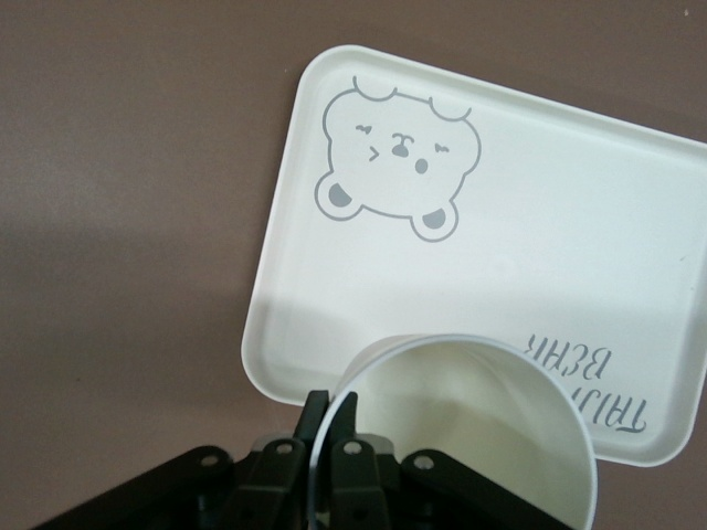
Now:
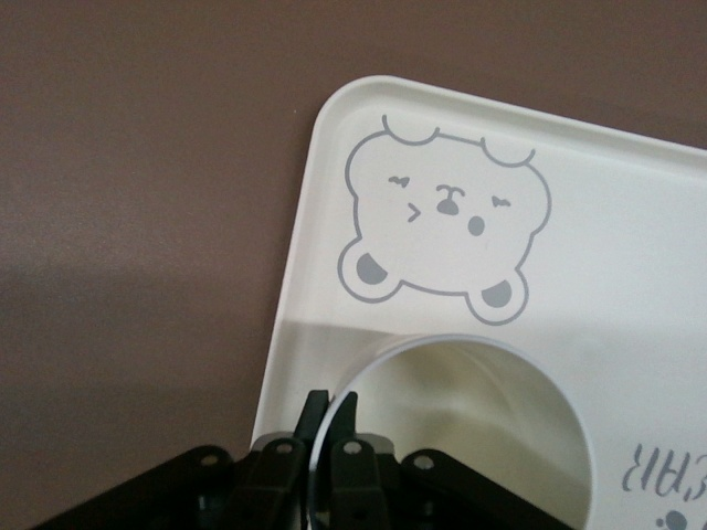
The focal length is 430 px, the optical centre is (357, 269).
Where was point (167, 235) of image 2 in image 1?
[186, 164]
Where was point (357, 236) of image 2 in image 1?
[330, 170]
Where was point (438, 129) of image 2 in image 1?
[395, 89]
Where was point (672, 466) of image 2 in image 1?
[555, 351]
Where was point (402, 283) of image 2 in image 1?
[363, 207]
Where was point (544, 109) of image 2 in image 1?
[481, 76]
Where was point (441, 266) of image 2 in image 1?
[393, 196]
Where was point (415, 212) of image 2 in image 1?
[375, 153]
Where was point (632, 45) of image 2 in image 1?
[556, 26]
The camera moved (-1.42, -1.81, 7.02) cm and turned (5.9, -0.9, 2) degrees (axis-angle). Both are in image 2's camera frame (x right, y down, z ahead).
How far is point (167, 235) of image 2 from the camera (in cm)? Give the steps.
In image 1: (186, 164)
Lens distortion: small
Corrected for the turn = (186, 164) rotated by (-5.9, 0.9, -2) degrees = (194, 216)
Parallax in x = 194 - 167 = 27 px
Pixels from centre = 194 - 357 = -163 px
Depth = (focal length · move right - pixels from centre · move ahead) / parallax = (430 · (-1.42) - (-163) · 7.02) / 27 = (-610.6 - (-1144.26)) / 27 = 533.66 / 27 = 19.8 cm
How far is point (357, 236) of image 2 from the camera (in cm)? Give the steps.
In image 1: (330, 170)
Lens distortion: small
Corrected for the turn = (330, 170) rotated by (-5.9, 0.9, -2) degrees = (335, 217)
Parallax in x = 335 - 357 = -22 px
Pixels from centre = 335 - 357 = -22 px
Depth = (focal length · move right - pixels from centre · move ahead) / parallax = (430 · (-1.42) - (-22) · 7.02) / (-22) = (-610.6 - (-154.44)) / (-22) = -456.16 / (-22) = 20.7 cm
